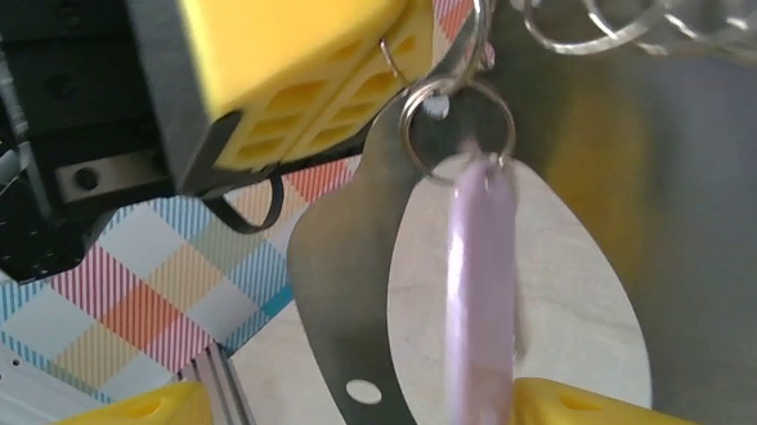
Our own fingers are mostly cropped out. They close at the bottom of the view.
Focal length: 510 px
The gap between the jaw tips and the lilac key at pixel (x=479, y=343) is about 1 in.
